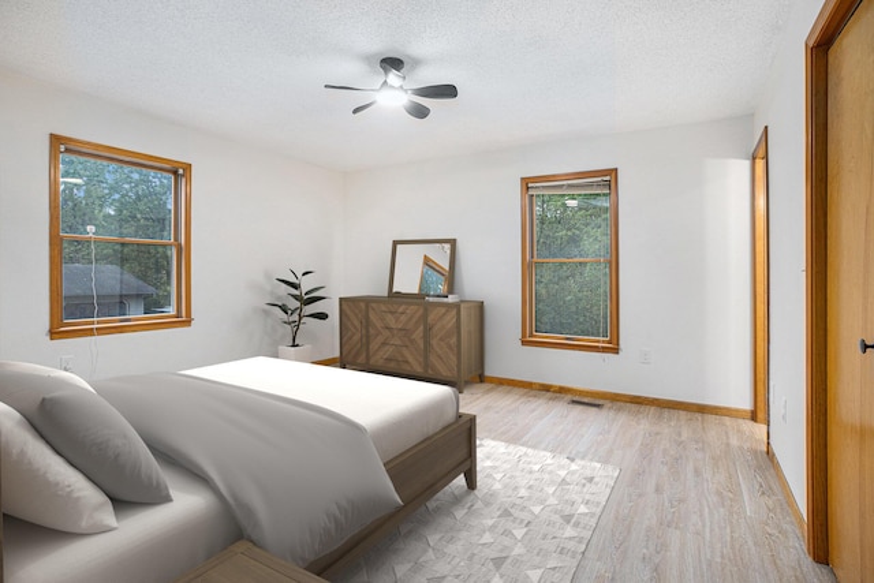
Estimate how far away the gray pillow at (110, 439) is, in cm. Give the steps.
Opposite edges: (48, 394), (159, 504)
Actual size ~ 41.1 cm
Size in the image = sqrt((159 - 48)**2 + (504 - 394)**2) = 156 px
Focal length ~ 470 px
Distance = focal length * actual size / size in the image = 470 * 41.1 / 156 = 123.8 cm
